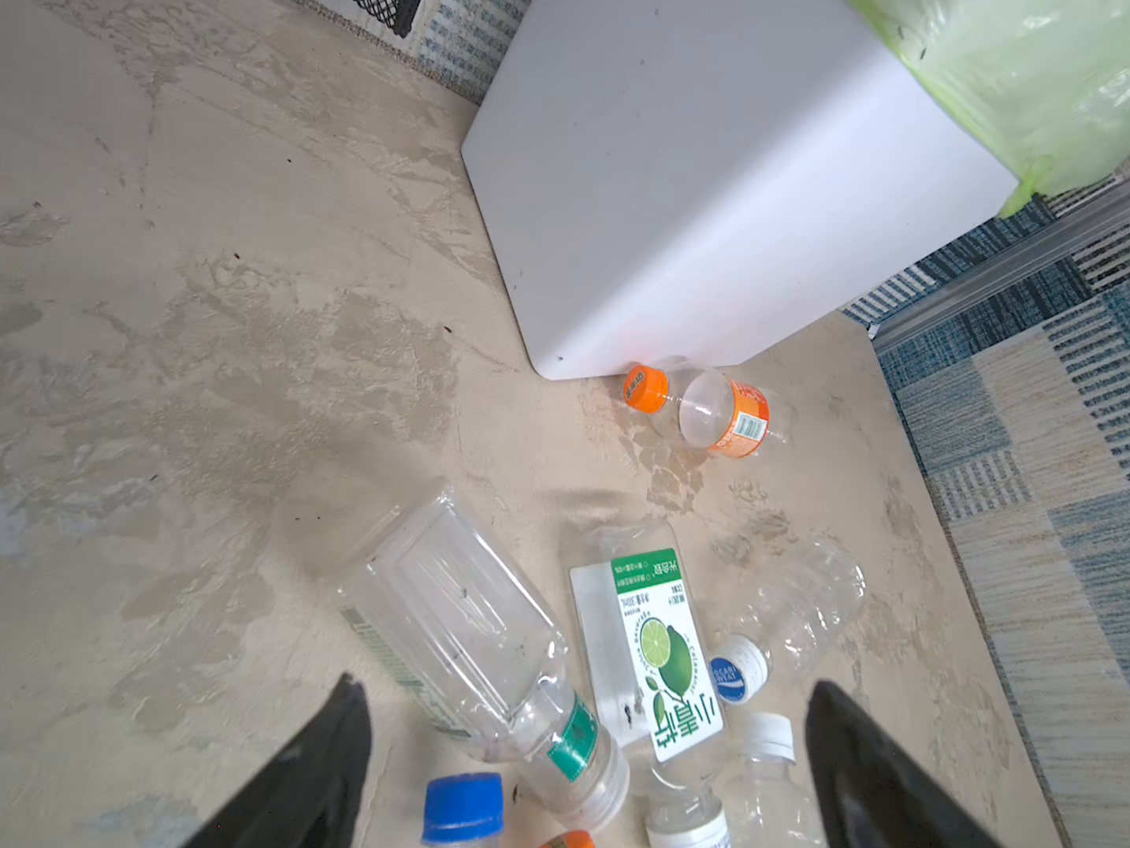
<question>With y pointing up, when moving the mouse from the blue cap @ <462, 801> to the orange label @ <741, 440>, is the vertical offset positive or negative?
[1] negative
[2] positive</question>
<answer>[2]</answer>
<question>Counting items across the picture from one side, which side, left or right, should you count from for the blue cap @ <462, 801> to be counted after the orange label @ <741, 440>?
[1] left
[2] right</question>
<answer>[2]</answer>
<question>Judging sizes from this photo as if everything were the same distance away, would you overestimate or underestimate the size of the blue cap @ <462, 801> relative to the orange label @ <741, 440>?
[1] overestimate
[2] underestimate</question>
<answer>[1]</answer>
<question>Knock the orange label @ <741, 440> into the blue cap @ <462, 801>: which way does the blue cap @ <462, 801> go on camera, right or left?
[1] left
[2] right</question>
<answer>[1]</answer>
